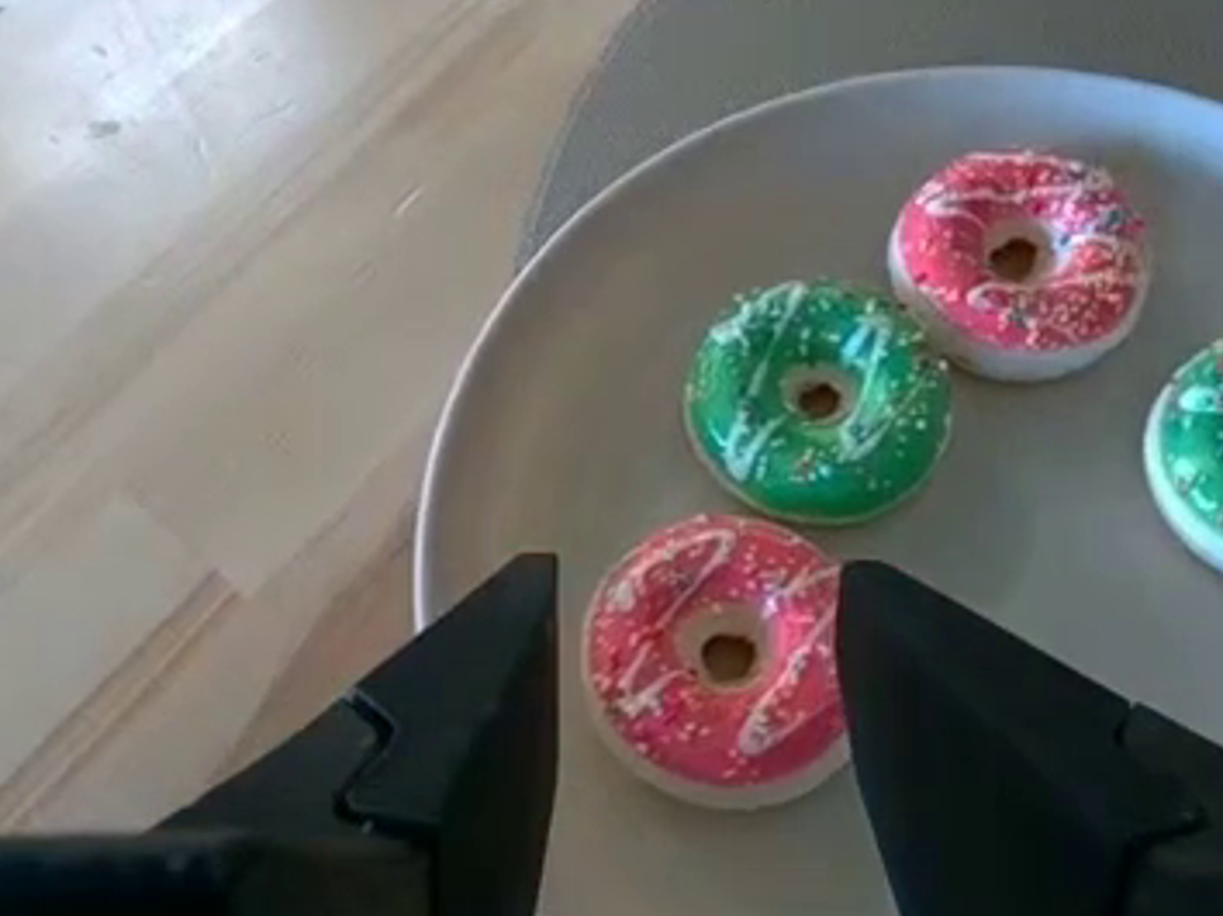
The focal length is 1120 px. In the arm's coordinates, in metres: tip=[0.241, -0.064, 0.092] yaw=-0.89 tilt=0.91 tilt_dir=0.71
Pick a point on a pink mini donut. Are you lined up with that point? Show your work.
Pink mini donut: pixel (716, 655)
Going straight down, the gripper lands at: (705, 819)
Offset right in the picture: about 0.003 m
Offset up in the picture: about 0.029 m
Picture right, in the arm's axes = (cos(yaw), sin(yaw)) = (cos(-0.89), sin(-0.89)) = (0.629, -0.777)
Picture up, in the arm's axes = (-sin(yaw), cos(yaw)) = (0.777, 0.629)
Move = offset right * picture right + offset up * picture up = 0.003 * (0.629, -0.777) + 0.029 * (0.777, 0.629) = (0.024, 0.016) m
Goal = tip + move = (0.241, -0.064) + (0.024, 0.016) = (0.265, -0.048) m
Length of the move = sqrt(0.024^2 + 0.016^2) = 0.029 m
Lined up (within 0.02 m)? 0.029 >= 0.02, so no
